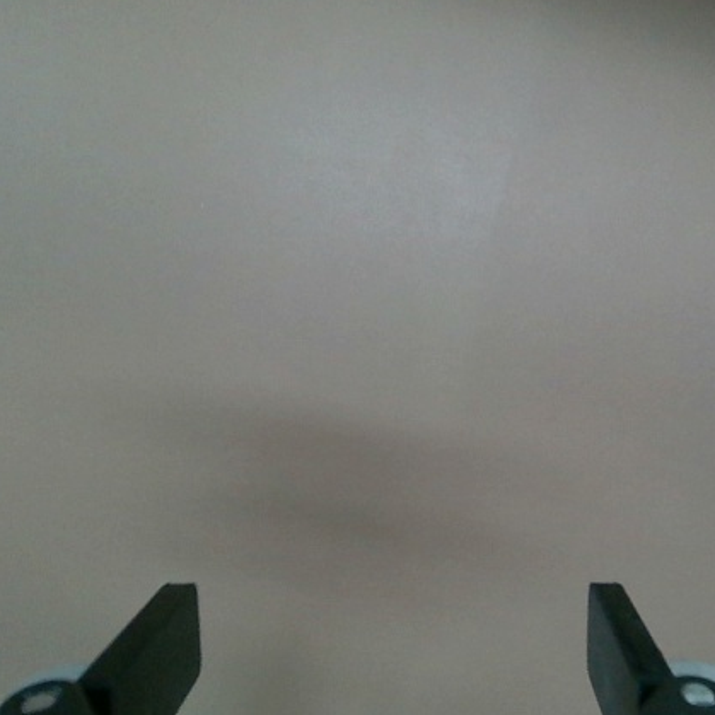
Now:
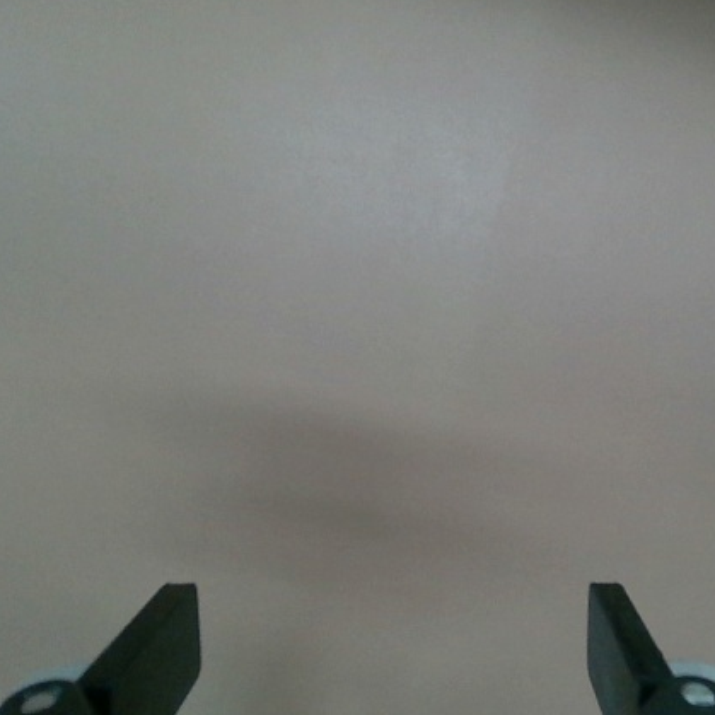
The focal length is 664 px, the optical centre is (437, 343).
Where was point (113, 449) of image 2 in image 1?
[113, 451]
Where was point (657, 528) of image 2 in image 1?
[655, 529]
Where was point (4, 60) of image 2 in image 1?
[5, 63]
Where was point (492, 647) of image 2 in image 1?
[490, 648]
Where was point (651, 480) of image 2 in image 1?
[648, 481]
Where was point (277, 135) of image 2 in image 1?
[277, 138]
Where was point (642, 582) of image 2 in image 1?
[638, 582]
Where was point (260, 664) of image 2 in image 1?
[259, 665]
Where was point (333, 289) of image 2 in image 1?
[333, 291]
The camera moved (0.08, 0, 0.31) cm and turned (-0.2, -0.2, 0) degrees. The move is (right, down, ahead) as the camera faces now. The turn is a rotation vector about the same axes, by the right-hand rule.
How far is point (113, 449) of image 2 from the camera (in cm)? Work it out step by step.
Match in image 1: (113, 451)
Lens distortion: small
Corrected for the turn = (113, 451) rotated by (0.2, 0.2, 0) degrees = (116, 448)
Shift in x = 116 − 113 = 3 px, too small to triangulate
Depth ≈ 62.9 cm
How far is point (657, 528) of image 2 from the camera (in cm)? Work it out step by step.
Match in image 1: (655, 529)
Lens distortion: small
Corrected for the turn = (655, 529) rotated by (0.2, 0.2, 0) degrees = (657, 527)
Shift in y = 527 − 528 = -1 px, too small to triangulate
Depth ≈ 65.7 cm
